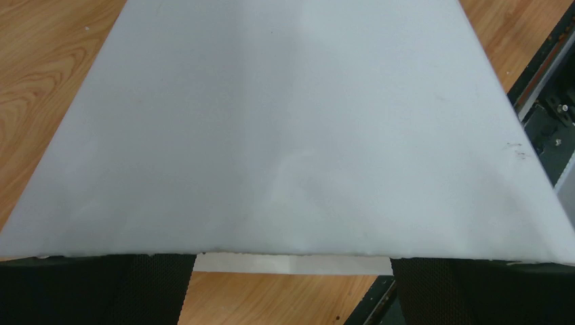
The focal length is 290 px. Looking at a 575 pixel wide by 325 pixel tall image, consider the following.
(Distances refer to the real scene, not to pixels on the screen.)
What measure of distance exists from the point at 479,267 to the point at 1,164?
34.0cm

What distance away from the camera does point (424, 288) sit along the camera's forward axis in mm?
96

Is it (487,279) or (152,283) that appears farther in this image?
(152,283)

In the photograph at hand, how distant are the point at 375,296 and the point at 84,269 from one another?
0.337 meters

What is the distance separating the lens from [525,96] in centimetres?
43.7

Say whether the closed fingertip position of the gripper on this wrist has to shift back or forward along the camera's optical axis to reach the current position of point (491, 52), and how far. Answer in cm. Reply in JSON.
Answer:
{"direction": "forward", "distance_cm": 26.9}

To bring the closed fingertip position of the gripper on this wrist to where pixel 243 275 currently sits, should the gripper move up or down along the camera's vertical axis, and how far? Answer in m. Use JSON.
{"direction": "down", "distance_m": 0.093}

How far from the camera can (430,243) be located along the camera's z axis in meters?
0.076

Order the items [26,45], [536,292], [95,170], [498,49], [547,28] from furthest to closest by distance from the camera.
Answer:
[547,28] → [498,49] → [26,45] → [95,170] → [536,292]

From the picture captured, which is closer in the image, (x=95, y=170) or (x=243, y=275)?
(x=95, y=170)

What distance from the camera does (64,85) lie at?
0.857ft

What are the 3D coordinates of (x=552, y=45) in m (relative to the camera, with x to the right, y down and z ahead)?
(0.414, -0.191, 0.461)

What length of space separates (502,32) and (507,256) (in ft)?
1.616

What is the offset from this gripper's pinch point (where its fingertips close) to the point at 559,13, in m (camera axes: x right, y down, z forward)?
(0.431, -0.263, 0.318)

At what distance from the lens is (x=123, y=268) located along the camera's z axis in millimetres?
78

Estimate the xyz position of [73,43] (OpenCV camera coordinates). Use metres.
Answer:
(-0.201, -0.112, 0.266)

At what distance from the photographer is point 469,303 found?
72 millimetres

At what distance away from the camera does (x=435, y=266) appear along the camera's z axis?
0.295 ft

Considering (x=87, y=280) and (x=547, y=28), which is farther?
(x=547, y=28)

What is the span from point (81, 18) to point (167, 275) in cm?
28.5

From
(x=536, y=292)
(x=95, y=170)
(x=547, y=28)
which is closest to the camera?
(x=536, y=292)

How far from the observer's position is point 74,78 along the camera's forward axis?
0.867ft

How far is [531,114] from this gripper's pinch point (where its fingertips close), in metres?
0.470

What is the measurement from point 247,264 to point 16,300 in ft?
0.863

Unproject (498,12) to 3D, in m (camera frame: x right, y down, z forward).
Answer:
(0.304, -0.227, 0.428)

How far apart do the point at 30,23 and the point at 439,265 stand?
36.0 cm

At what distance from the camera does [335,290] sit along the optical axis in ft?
1.063
